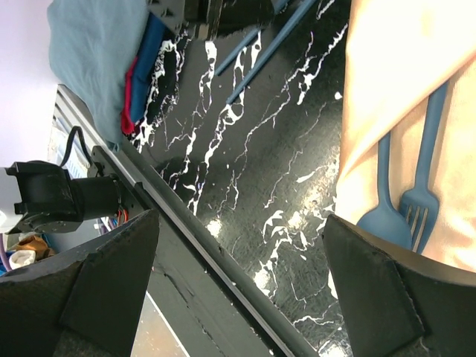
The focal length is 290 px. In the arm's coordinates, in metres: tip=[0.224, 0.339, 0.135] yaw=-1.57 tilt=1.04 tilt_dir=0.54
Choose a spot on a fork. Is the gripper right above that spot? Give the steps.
Fork: pixel (419, 207)
Going straight down, the gripper lands at: (333, 200)
Offset right in the image ≈ 0.064 m
Offset up in the image ≈ 0.000 m
Image right, in the arm's axes = (cos(yaw), sin(yaw)) = (cos(-1.57), sin(-1.57)) = (0.001, -1.000)
Image up, in the arm's axes = (-sin(yaw), cos(yaw)) = (1.000, 0.001)
Move = offset right × image right + offset up × image up = 0.064 × (0.001, -1.000) + 0.000 × (1.000, 0.001) = (0.000, -0.064) m
New position = tip + move = (0.224, 0.339) + (0.000, -0.064) = (0.224, 0.275) m
Distance to move = √(0.000² + (-0.064)²) = 0.064 m
Lined up (within 0.02 m)? 0.064 ≥ 0.02, so no
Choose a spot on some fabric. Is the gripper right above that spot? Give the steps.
Fabric: pixel (97, 33)
Going straight down, the gripper lands at: (333, 200)
Offset right in the image ≈ -0.296 m
Offset up in the image ≈ 0.206 m
Image right, in the arm's axes = (cos(yaw), sin(yaw)) = (cos(-1.57), sin(-1.57)) = (0.001, -1.000)
Image up, in the arm's axes = (-sin(yaw), cos(yaw)) = (1.000, 0.001)
Move = offset right × image right + offset up × image up = -0.296 × (0.001, -1.000) + 0.206 × (1.000, 0.001) = (0.206, 0.296) m
New position = tip + move = (0.224, 0.339) + (0.206, 0.296) = (0.430, 0.635) m
Distance to move = √(0.206² + 0.296²) = 0.361 m
Lined up (within 0.02 m)? 0.361 ≥ 0.02, so no
